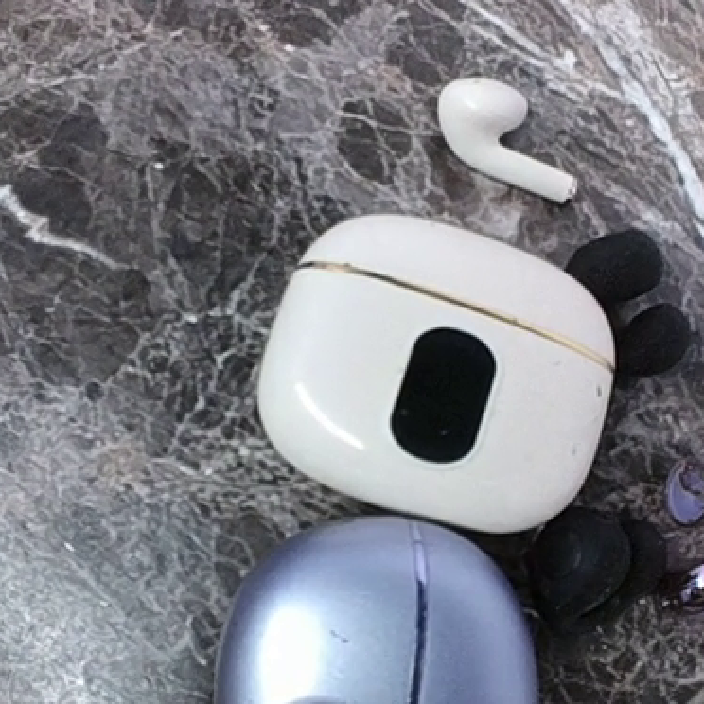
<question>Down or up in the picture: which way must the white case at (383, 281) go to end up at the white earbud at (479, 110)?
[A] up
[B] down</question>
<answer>[A]</answer>
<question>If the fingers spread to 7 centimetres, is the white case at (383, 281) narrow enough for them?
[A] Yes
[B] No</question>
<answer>[A]</answer>
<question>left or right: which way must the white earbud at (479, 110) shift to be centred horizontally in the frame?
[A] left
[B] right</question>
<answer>[A]</answer>
